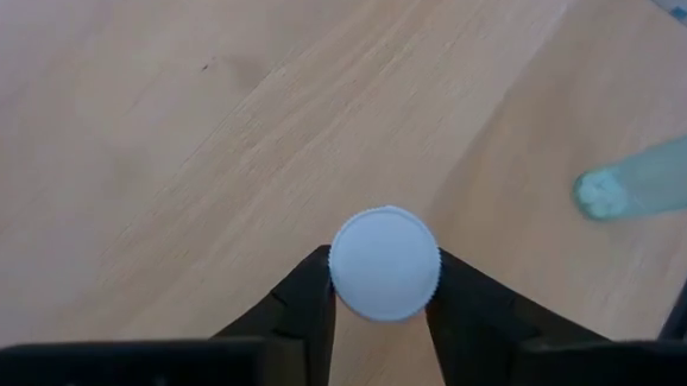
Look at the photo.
[INFO] range to the spot at (270, 96): 16.1 centimetres
[INFO] the spot at (411, 169)/the spot at (420, 233) farther from lens: the spot at (411, 169)
[INFO] distance camera to the spot at (659, 185): 13.2 centimetres
[INFO] distance from camera to the spot at (8, 315): 17.2 centimetres
[INFO] camera range to the spot at (433, 8): 17.9 centimetres
[INFO] depth at the spot at (292, 383): 5.5 centimetres
